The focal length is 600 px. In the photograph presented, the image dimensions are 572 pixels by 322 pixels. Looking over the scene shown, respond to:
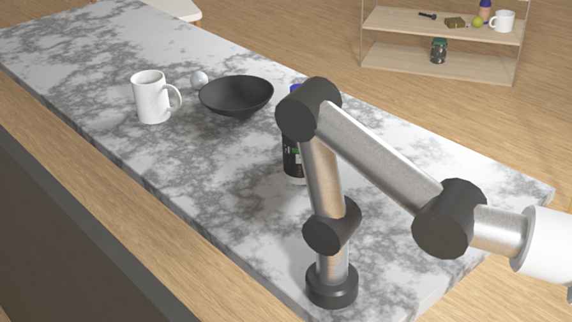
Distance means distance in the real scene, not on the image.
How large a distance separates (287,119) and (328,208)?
5.29 inches

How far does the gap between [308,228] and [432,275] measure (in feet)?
0.77

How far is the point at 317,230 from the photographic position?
2.523 ft

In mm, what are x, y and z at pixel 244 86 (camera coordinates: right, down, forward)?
(-95, -171, 1368)

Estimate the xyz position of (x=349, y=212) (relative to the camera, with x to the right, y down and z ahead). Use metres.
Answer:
(0.083, 0.067, 0.782)

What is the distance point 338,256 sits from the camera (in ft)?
2.62

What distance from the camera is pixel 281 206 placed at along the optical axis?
1.03 meters

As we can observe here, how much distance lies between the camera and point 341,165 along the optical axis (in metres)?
1.13

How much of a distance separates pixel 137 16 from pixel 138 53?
0.906 ft

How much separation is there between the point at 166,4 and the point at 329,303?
2158 mm

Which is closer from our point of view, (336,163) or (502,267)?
(336,163)

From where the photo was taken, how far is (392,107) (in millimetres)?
2767

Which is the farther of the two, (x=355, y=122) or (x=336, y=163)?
(x=336, y=163)

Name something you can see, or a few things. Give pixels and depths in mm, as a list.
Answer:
- bowl (236, 95): 1362 mm
- ball (198, 80): 1377 mm
- mug (152, 96): 1248 mm

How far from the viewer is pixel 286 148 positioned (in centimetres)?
105.1

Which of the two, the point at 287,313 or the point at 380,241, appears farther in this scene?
the point at 287,313

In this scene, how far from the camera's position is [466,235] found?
22.16 inches

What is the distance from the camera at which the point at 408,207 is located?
61.3 centimetres
